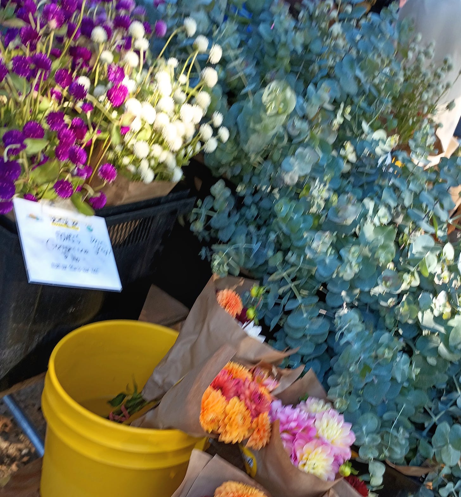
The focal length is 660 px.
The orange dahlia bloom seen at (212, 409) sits 3.7 ft from the camera.
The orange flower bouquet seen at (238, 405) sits 3.8 ft from the camera.
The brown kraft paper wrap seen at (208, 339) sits 4.0 ft from the camera.
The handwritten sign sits 4.0 ft from the camera.
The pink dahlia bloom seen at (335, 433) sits 3.8 ft from the camera.
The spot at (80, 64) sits 4.1 ft from the camera.
